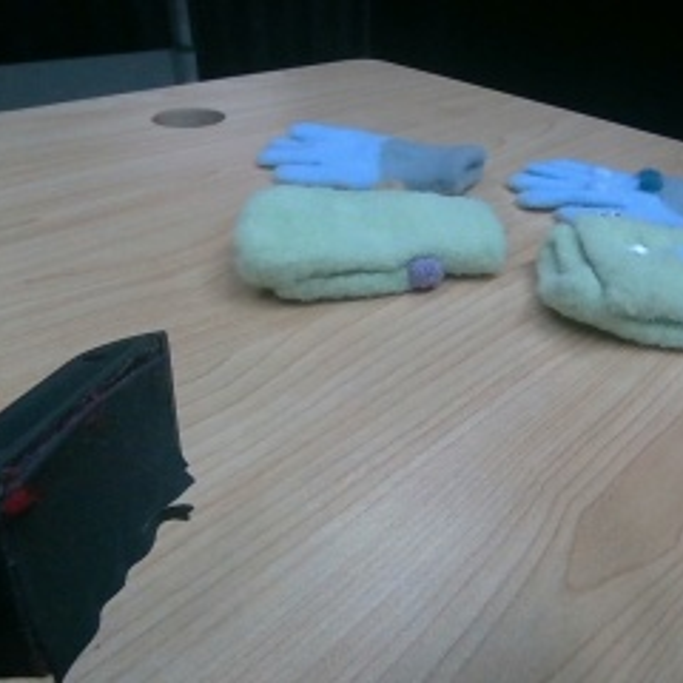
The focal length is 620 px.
From end to end, how long is the green mitten at (331, 243)? Answer in a sentence. -> Lengthwise, the green mitten at (331, 243) comes in at around 110 mm.
Identify whichever of the glove at (325, 155) and the green mitten at (331, 243) lies farther from the camera. Answer in a sentence. -> Checking the glove at (325, 155) against the green mitten at (331, 243), the farther from the camera turns out to be the glove.
